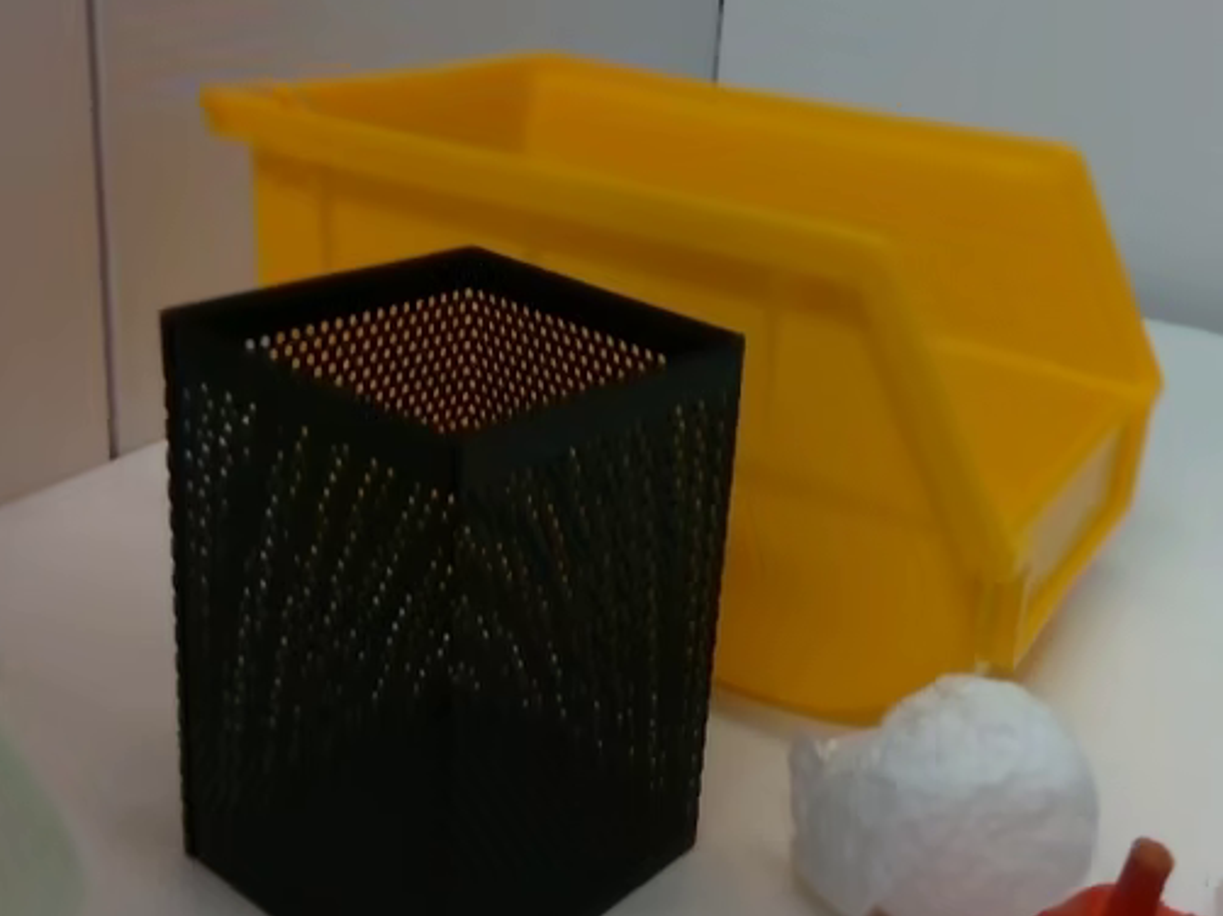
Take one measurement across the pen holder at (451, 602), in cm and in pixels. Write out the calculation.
True size ≈ 9.7 cm
Edges: (174, 606), (719, 606)
Apparent size = 719 - 174 = 545 px
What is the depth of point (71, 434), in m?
0.429
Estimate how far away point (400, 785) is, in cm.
23.7
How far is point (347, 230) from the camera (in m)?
0.358
